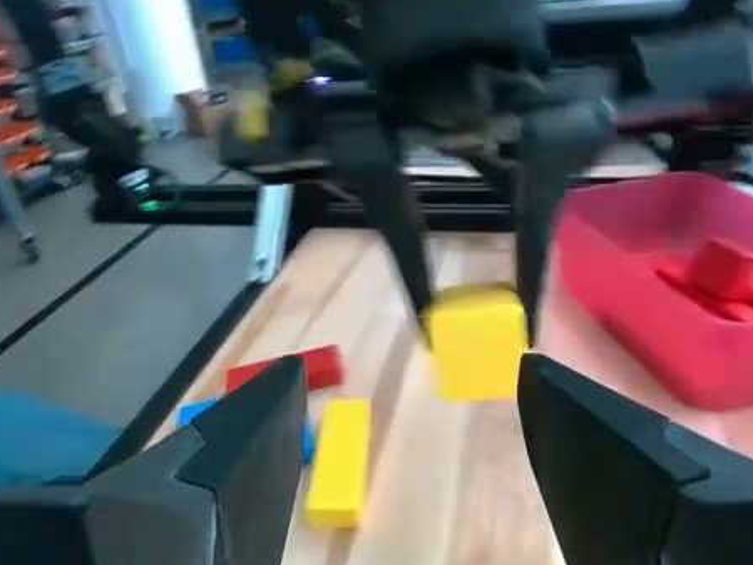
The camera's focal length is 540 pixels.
<question>Measure the width of the yellow block at column 340, row 465 from the image. Use millimeters.</question>
<answer>Maybe 27 mm.</answer>
<question>Quick one: depth of the yellow block at column 340, row 465 (millimeters)?</question>
<answer>Approximately 277 mm.</answer>
